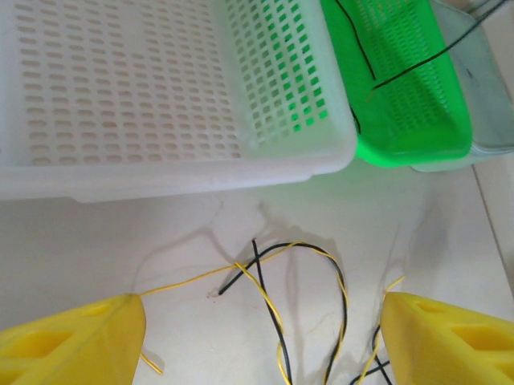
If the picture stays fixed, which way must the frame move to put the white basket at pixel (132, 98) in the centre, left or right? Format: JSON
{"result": "left"}
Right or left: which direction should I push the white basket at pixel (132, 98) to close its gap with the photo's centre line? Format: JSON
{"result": "right"}
